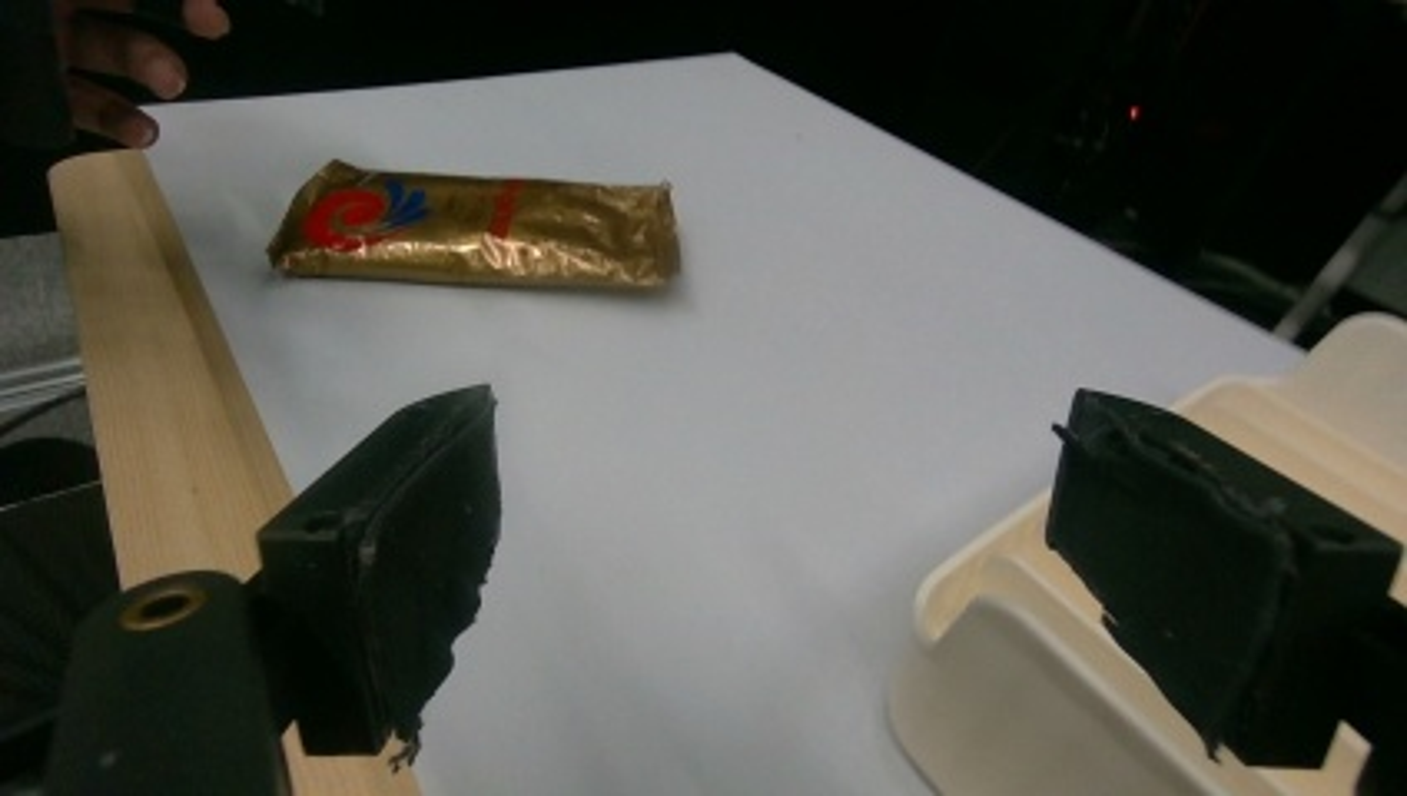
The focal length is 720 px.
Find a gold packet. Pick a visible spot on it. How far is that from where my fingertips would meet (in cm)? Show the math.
Where the fingertips would meet: pixel (758, 452), depth ≈ 11.2 cm
Gold packet: pixel (379, 223), depth ≈ 35.8 cm
Ahead = object depth − fingertip depth = 35.8 − 11.2 = 24.6 cm
Right of the fingertips ≈ -16.9 cm
Down from the fingertips ≈ -9.6 cm
Total distance = √(ahead² + right² + down²) = √(24.6² + (-16.9)² + (-9.6)²) = 31.4 cm
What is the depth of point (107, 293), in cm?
34.9
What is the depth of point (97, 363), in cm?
31.4
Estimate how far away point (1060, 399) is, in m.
0.353
